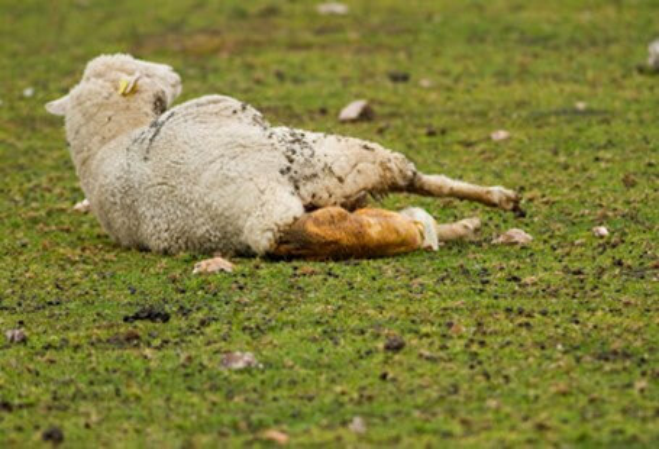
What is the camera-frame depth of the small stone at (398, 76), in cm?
2001.6
